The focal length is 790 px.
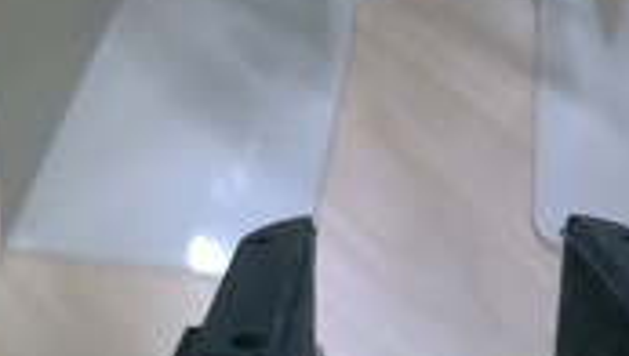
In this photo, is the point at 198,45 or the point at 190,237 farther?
the point at 198,45

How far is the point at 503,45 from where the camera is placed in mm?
269

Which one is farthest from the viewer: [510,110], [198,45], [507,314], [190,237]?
[198,45]

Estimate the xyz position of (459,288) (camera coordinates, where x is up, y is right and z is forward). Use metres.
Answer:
(-0.030, 0.040, 0.210)

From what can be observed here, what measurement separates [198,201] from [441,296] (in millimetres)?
77

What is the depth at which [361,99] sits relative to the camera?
25.6 centimetres

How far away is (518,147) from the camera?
0.788ft

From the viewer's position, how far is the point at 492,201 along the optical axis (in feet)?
0.749

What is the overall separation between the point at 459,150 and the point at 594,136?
0.139ft

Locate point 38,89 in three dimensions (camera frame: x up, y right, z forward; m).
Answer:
(0.026, -0.082, 0.244)

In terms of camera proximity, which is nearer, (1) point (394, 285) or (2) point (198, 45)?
(1) point (394, 285)

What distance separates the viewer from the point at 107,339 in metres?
0.208

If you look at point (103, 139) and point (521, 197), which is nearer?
point (521, 197)

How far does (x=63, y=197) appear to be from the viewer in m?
0.238

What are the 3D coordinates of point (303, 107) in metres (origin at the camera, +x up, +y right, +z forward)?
(0.022, -0.003, 0.256)

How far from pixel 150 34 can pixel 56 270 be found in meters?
0.097

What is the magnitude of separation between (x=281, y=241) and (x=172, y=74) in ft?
0.595

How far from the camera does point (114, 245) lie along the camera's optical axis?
227mm

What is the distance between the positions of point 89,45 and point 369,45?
9.4cm

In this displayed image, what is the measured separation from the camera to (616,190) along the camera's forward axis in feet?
0.748

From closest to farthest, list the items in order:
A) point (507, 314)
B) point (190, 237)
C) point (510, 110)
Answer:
1. point (507, 314)
2. point (190, 237)
3. point (510, 110)

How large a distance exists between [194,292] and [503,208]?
0.298 feet

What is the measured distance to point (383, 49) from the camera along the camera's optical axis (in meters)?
0.271
